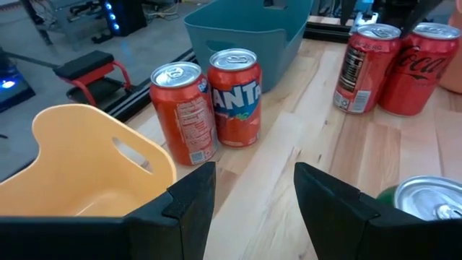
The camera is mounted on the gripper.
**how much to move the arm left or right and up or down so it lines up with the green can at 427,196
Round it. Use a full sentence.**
The lateral and vertical move bringing the gripper in line with the green can at 427,196 is 10 cm to the right and 2 cm down.

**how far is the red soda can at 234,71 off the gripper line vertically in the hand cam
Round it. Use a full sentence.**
The TCP, moving up or down in the tool frame to center on the red soda can at 234,71, needs to go 3 cm up.

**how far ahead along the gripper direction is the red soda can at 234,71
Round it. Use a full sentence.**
The along-axis distance from the fingertips to the red soda can at 234,71 works out to 17 cm.

